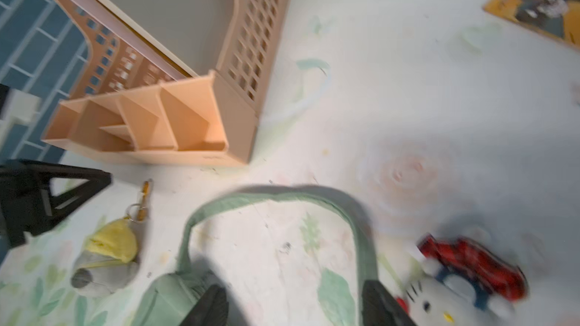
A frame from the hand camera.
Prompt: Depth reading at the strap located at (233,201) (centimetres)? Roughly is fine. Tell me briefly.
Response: The strap located at (233,201) sits about 30 centimeters away.

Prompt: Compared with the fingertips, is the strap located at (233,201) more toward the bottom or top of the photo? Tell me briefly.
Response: The strap located at (233,201) is closer to the top edge than the fingertips.

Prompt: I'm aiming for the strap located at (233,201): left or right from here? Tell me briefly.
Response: Left, as far as I can tell.

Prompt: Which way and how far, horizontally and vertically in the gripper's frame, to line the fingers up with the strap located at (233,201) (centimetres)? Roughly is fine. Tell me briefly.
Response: Move 7 centimeters left and 10 centimeters down.

